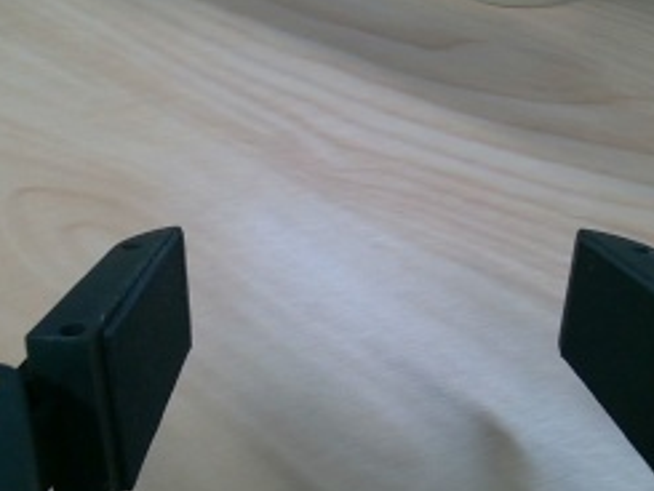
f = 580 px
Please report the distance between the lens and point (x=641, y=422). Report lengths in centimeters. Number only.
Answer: 8.1
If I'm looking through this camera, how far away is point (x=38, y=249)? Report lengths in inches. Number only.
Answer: 6.0
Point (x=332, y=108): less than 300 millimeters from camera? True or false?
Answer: True.
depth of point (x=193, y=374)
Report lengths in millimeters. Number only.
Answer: 131
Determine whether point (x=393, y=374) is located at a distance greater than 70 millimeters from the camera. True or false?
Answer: True.
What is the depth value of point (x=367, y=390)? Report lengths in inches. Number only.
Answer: 5.0
